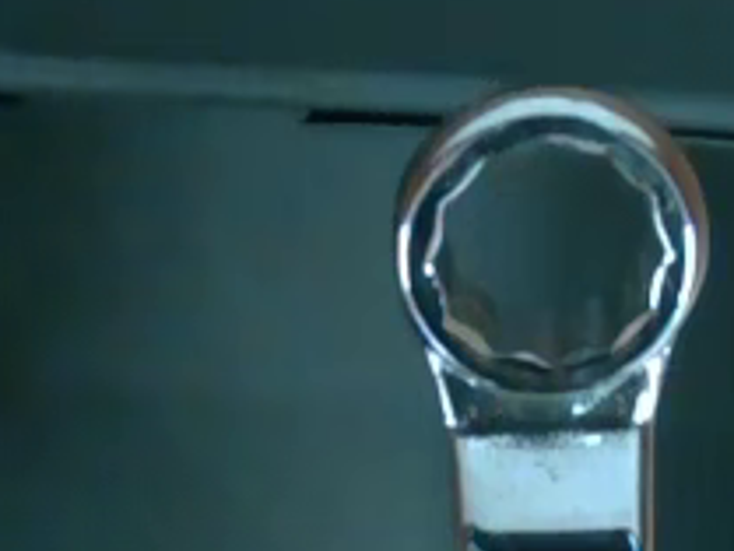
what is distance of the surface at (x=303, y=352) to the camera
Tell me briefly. Seen from the camera, the surface at (x=303, y=352) lies at a depth of 24.1 centimetres.
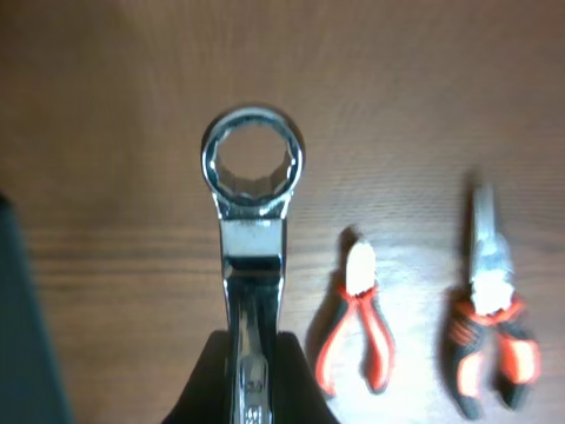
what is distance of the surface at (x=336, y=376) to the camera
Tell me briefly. Seen from the camera, the surface at (x=336, y=376) lies at a depth of 25.7 centimetres.
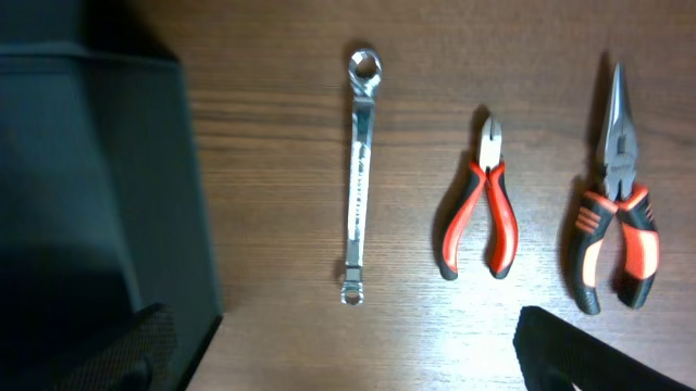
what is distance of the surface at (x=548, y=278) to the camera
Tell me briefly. Seen from the camera, the surface at (x=548, y=278) lies at a depth of 25.3 centimetres.
